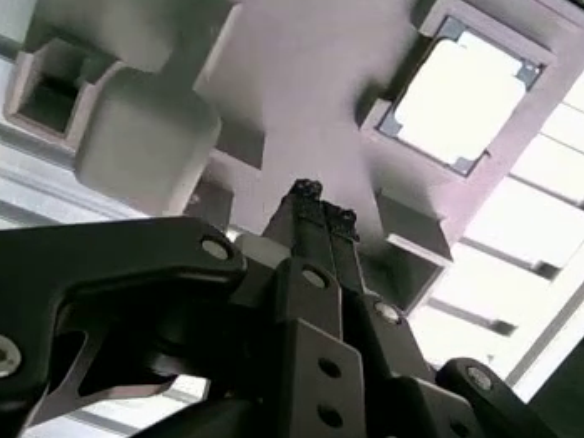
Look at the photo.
whether the surface at <404, 141> is farther from the viewer than the surface at <551, 259>
nope
whether the surface at <526, 166> is farther from the viewer than the surface at <166, 119>
yep
whether the surface at <305, 321> is farther from the viewer than the surface at <546, 338>
nope
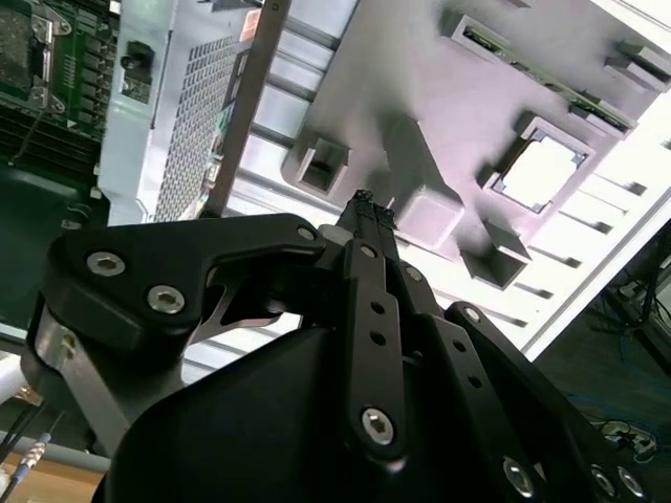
whether the surface at <238, 196> is farther from the viewer than the surface at <284, 79>
yep
whether the surface at <25, 322> is farther from the viewer than the surface at <539, 35>
nope
whether the surface at <299, 69> is farther from the viewer than the surface at <124, 173>
yep
